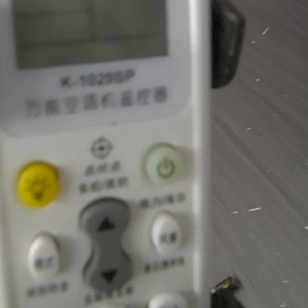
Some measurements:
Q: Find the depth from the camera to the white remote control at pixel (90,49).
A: 0.065 meters
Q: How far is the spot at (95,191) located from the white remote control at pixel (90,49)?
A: 0.026 meters
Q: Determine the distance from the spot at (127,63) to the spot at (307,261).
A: 0.298 meters
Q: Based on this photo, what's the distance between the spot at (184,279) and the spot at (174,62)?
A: 0.043 meters
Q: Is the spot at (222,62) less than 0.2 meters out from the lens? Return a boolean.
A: true
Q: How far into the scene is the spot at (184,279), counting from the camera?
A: 0.085 meters
